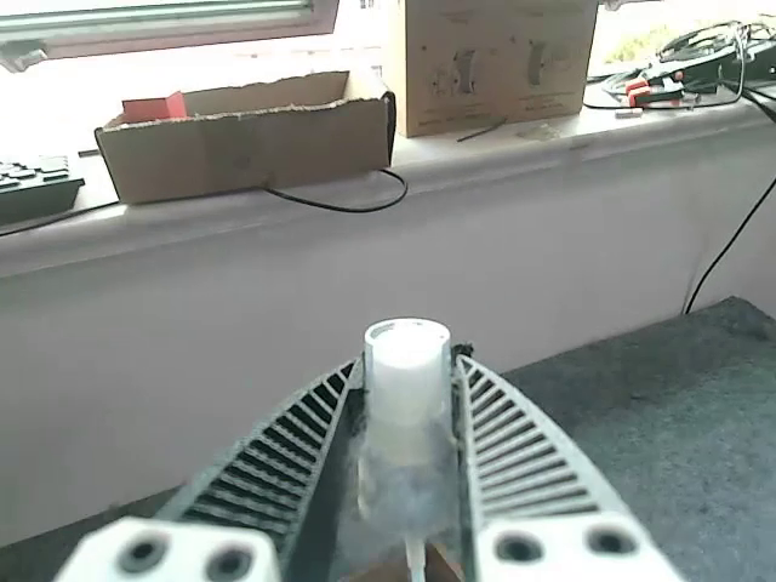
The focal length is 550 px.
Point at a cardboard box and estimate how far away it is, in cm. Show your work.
Pixel: (324, 126)
Edge pixels: (104, 159), (394, 117)
Span in the image = √((394 - 104)² + (159 - 117)²) = 293 px
Physical span ≈ 18.1 cm
Depth = focal length × physical span / span in the image = 550 × 18.1 / 293 = 34.0 cm
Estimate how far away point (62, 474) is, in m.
0.438
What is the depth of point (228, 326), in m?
0.440
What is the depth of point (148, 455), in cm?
46.2
